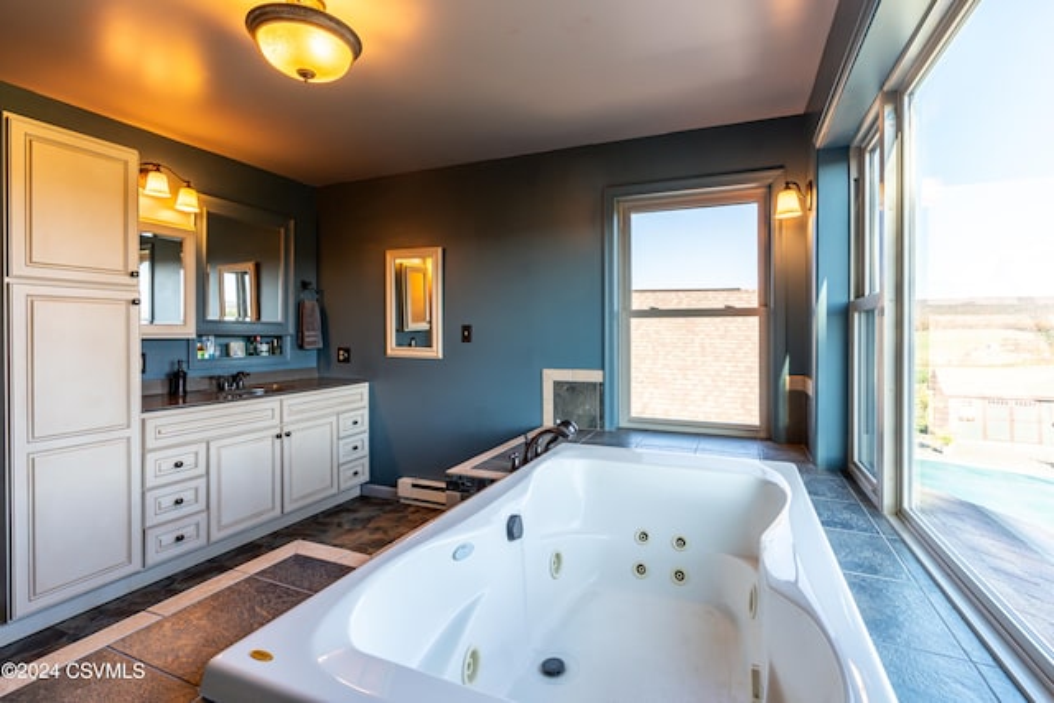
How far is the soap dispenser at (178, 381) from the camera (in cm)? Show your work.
Edge pixels: (178, 359), (178, 398)
Actual size ≈ 22.5 cm
Size in pixels = 398 - 359 = 39 px
Focal length ≈ 500 px
Distance from the camera = focal length × actual size / size in pixels = 500 × 22.5 / 39 = 288.5 cm
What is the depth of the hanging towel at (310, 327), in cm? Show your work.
Edge pixels: (310, 299), (311, 350)
Actual size ≈ 37.3 cm
Size in pixels = √((311 - 310)² + (350 - 299)²) = 51 px
Distance from the camera = focal length × actual size / size in pixels = 500 × 37.3 / 51 = 365.7 cm
